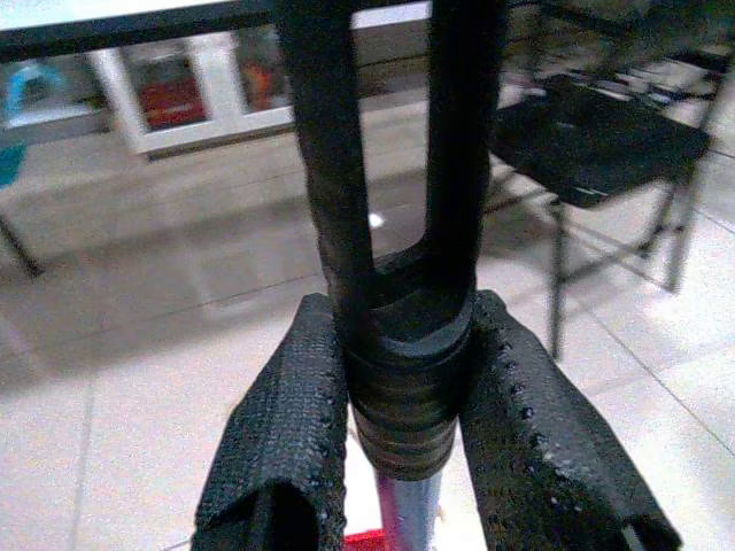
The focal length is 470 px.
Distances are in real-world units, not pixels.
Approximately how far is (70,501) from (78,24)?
768mm

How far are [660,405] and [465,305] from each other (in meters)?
0.970

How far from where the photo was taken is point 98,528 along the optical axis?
30.43 inches

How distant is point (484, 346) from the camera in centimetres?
7.8

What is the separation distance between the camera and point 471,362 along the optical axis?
82 mm

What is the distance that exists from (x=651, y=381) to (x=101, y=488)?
103.8 cm

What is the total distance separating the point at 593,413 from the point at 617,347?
40.05 inches

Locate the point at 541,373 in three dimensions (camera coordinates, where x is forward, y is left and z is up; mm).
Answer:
(69, -26, -15)

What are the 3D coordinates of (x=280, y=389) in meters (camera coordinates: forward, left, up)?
(0.066, 0.013, -0.017)

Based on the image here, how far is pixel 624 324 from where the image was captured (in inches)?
39.04

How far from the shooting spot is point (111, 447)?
871mm

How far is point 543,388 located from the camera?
6.6 centimetres

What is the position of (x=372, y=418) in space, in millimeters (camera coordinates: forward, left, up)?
(89, -1, -28)

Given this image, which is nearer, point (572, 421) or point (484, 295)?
point (572, 421)

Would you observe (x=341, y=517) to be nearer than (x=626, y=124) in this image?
Yes

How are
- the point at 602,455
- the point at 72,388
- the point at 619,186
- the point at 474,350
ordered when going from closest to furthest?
the point at 602,455 → the point at 474,350 → the point at 619,186 → the point at 72,388

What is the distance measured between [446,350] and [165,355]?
105.5 cm

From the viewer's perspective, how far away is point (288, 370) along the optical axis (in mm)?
69

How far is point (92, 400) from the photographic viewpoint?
94.6 centimetres

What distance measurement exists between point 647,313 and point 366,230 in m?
1.125

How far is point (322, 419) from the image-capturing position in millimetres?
62

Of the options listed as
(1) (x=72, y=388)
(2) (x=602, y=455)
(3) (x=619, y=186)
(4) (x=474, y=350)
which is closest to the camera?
(2) (x=602, y=455)

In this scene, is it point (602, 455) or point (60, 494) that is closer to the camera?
point (602, 455)
